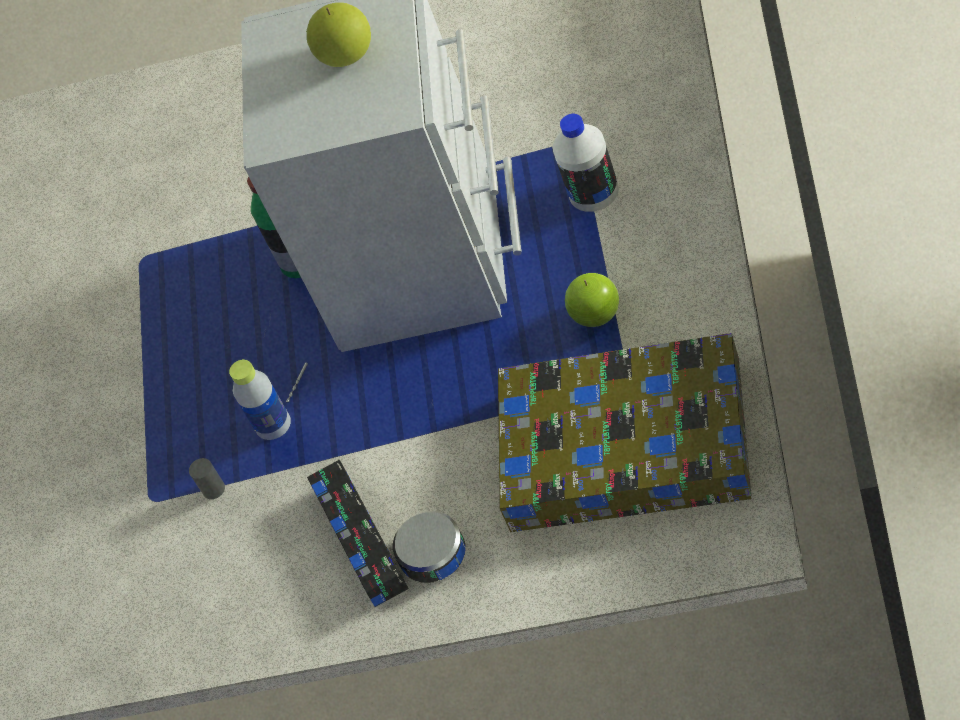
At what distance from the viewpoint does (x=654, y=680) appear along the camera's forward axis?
11.324ft

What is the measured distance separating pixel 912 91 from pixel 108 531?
6.011 ft

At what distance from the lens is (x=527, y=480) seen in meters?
2.679

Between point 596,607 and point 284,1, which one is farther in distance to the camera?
point 284,1

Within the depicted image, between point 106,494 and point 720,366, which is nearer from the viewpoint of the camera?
point 720,366

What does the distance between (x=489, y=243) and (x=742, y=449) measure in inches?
17.85

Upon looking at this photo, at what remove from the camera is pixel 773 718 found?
11.039 ft

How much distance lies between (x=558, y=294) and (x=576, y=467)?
316 millimetres

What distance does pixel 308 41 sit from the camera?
2664 millimetres

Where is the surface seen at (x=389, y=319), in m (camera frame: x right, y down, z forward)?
(-0.118, -0.053, 2.890)

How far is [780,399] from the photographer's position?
145.33 inches

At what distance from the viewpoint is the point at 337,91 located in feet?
8.774

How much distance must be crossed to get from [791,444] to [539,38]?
86.3 cm

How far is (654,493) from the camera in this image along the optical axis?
2640 mm

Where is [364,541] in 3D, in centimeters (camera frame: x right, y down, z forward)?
(-14.1, 22.1, 271.1)

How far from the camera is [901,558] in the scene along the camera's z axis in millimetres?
3466

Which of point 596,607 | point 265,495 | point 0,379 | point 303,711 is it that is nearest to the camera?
point 596,607

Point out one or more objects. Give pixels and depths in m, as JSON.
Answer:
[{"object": "cylinder", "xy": [206, 478], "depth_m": 2.816}, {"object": "bottle", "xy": [585, 165], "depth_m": 2.895}]
